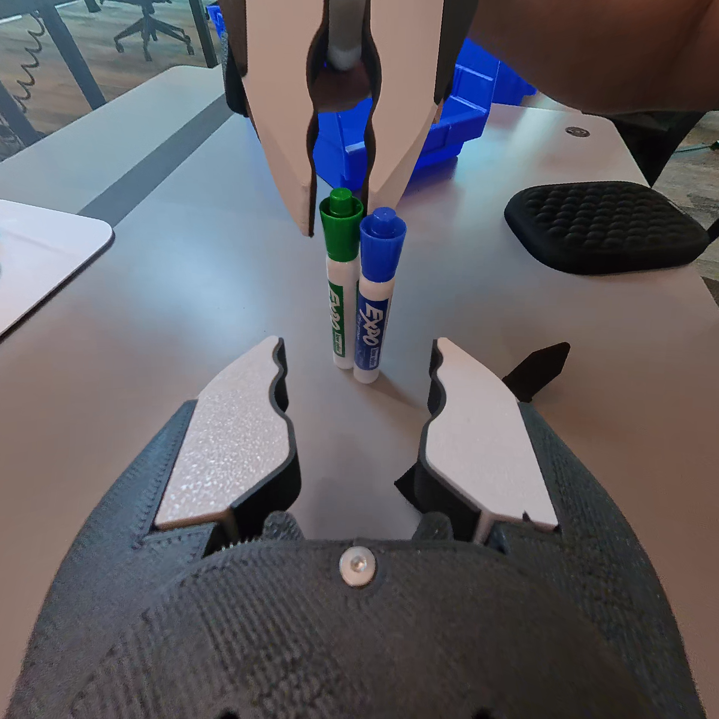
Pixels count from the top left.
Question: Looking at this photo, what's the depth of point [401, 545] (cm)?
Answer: I'd estimate 5.3cm.

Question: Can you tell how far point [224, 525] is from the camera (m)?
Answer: Somewhere near 0.061m.

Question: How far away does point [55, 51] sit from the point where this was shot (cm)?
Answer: That's 264.7cm.

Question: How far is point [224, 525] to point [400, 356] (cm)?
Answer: Estimated: 17.9cm.

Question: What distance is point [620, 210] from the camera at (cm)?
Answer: I'd say 30.6cm.

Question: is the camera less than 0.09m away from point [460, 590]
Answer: Yep.

